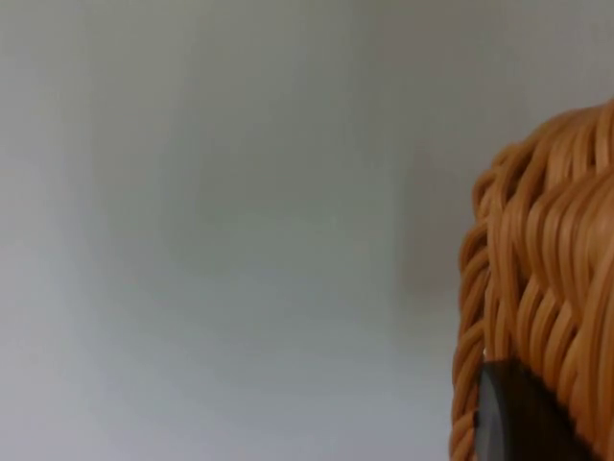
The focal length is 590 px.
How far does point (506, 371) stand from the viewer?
130 mm

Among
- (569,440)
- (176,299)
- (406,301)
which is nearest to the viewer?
(569,440)

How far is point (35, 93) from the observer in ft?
0.608

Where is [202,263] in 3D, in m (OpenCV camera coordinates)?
(-0.041, 0.008, 0.222)

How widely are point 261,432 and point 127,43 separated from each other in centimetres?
16.1

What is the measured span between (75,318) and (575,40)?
0.253m

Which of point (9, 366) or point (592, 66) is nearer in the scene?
point (9, 366)

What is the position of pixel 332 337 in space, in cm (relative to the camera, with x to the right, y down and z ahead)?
(0.9, 4.2, 25.6)

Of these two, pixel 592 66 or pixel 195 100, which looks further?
pixel 592 66

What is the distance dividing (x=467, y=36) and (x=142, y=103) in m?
0.142

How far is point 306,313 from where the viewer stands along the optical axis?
0.247m

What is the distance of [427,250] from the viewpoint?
26.9 centimetres

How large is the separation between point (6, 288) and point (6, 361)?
2.5 centimetres

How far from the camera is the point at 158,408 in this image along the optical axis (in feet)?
0.743

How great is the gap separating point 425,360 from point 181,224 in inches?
5.45

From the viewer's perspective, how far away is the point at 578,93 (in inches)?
11.46

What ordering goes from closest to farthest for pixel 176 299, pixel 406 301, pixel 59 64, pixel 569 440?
pixel 569 440, pixel 59 64, pixel 176 299, pixel 406 301

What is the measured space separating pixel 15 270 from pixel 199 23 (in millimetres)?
102

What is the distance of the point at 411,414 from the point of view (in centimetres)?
28.7

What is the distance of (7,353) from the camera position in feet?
0.648

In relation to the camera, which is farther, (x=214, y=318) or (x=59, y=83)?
(x=214, y=318)

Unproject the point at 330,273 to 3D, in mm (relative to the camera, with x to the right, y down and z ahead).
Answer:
(8, 14, 249)

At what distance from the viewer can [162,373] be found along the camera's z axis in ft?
0.734
